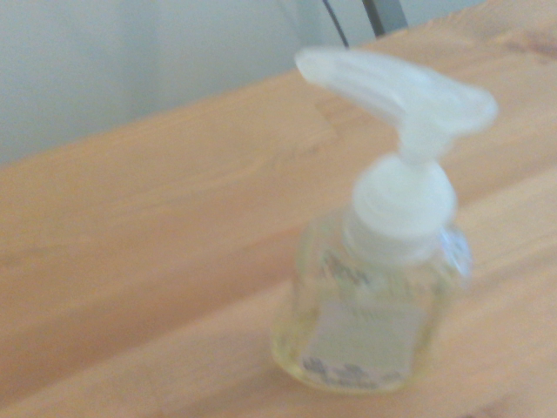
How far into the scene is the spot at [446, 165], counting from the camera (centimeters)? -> About 32.6 cm from the camera.
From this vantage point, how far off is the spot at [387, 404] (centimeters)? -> Roughly 24.4 cm from the viewpoint.
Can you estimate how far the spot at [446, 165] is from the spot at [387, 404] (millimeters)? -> About 152 mm apart.
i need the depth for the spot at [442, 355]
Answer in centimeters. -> Close to 25.5 cm.
